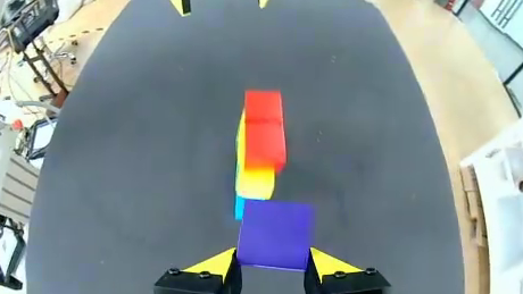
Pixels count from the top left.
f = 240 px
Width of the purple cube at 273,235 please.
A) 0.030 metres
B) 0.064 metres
A
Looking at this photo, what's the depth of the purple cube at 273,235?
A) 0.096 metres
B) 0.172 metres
A
